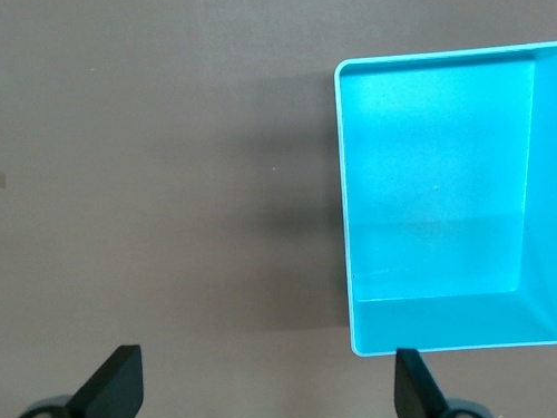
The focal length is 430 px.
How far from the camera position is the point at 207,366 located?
62.3 cm

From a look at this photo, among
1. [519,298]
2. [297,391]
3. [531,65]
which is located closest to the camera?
[531,65]

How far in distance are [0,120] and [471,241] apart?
59.9 cm

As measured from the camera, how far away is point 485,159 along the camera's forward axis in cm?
50.2

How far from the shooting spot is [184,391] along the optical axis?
64.1cm

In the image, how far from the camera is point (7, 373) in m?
0.651

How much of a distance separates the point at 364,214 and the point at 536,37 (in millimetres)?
277

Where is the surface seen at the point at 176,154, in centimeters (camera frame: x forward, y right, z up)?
(52.9, -12.3, 6.6)

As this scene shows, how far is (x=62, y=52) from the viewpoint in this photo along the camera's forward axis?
501 mm

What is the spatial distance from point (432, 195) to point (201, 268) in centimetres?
31.0

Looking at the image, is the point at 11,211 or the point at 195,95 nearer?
the point at 195,95

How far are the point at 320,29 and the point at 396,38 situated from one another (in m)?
0.085

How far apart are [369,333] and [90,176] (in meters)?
0.392

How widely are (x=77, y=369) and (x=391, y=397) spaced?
0.458 meters

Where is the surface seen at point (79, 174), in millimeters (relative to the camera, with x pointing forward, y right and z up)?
(546, -246, 43)

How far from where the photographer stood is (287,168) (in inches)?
20.65

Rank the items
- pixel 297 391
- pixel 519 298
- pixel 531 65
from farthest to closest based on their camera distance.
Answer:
1. pixel 297 391
2. pixel 519 298
3. pixel 531 65

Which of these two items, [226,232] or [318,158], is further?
[226,232]

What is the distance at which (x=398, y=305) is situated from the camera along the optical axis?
1.819 ft

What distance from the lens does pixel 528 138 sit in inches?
19.27

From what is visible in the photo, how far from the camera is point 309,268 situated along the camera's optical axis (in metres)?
0.563

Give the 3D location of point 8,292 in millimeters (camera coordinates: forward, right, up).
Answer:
(607, -369, -114)
